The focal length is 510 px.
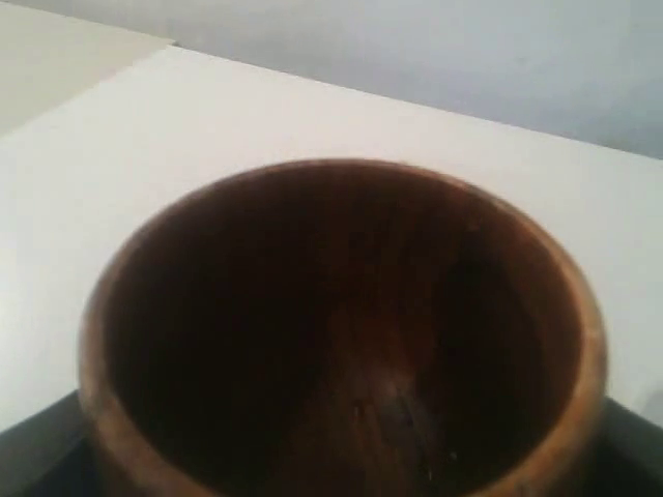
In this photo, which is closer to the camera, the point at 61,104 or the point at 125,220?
the point at 125,220

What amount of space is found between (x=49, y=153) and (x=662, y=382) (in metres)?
0.49

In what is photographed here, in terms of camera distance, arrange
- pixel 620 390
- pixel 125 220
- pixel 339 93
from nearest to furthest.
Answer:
1. pixel 620 390
2. pixel 125 220
3. pixel 339 93

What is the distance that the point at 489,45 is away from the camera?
0.49 m

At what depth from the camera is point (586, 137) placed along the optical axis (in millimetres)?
505

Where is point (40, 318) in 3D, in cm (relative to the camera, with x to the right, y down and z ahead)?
(-17.9, 5.8, 31.9)

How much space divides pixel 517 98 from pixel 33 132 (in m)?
0.47

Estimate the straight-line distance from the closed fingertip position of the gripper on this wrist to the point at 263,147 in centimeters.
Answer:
37.0

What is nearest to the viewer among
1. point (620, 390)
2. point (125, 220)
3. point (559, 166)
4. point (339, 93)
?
point (620, 390)

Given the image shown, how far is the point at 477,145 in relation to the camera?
18.79 inches

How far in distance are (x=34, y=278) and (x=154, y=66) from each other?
329mm

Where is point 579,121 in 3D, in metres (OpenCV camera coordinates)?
(0.242, -0.101, 0.500)

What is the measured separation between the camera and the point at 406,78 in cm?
55.1

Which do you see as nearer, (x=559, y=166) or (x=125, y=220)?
(x=125, y=220)

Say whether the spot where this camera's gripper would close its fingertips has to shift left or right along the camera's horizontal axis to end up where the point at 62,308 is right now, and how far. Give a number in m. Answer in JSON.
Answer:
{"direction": "left", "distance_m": 0.171}

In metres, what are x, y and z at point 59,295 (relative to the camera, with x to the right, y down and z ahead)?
(-0.175, 0.045, 0.332)

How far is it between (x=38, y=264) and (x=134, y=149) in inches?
5.72

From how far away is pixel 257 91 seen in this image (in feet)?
1.81

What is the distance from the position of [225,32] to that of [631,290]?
19.66 inches

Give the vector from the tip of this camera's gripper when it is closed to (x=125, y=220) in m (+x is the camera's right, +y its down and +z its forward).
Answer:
(-0.156, -0.036, 0.268)

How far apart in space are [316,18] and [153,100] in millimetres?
193

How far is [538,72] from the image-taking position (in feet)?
1.60

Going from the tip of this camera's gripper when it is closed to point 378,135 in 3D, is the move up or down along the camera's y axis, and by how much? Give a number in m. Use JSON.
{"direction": "up", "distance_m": 0.119}

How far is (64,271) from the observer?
0.35 m

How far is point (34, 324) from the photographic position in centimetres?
31.6

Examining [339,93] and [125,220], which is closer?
[125,220]

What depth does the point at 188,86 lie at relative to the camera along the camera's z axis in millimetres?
556
